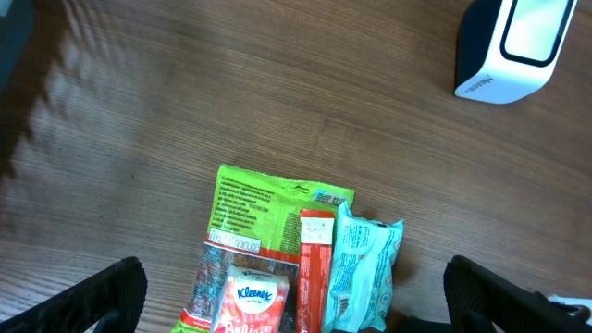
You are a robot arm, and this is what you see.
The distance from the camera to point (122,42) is 291 mm.
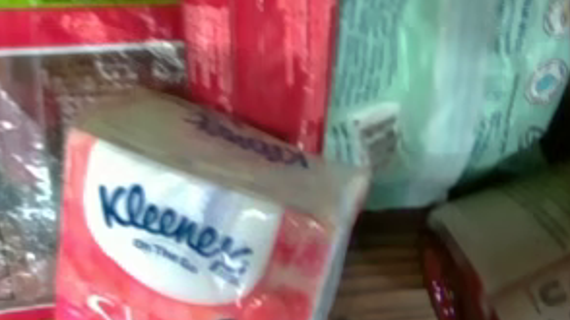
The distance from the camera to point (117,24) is 134 mm.
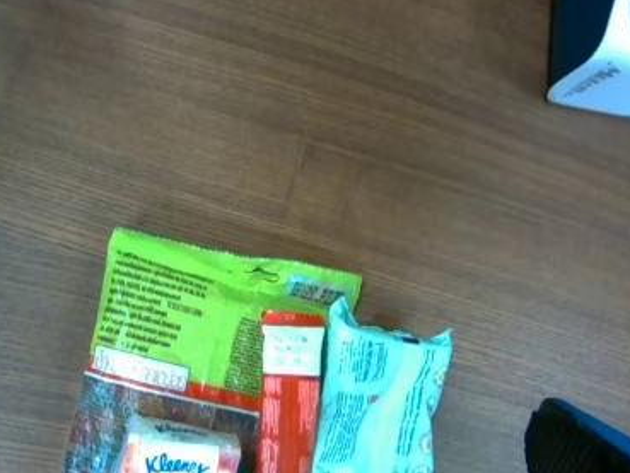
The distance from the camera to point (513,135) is 380 mm.
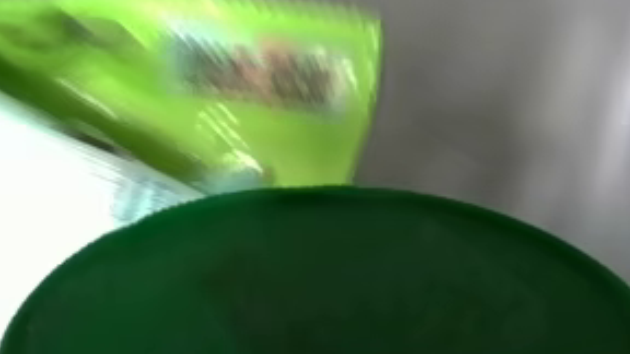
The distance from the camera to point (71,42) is 145 mm.
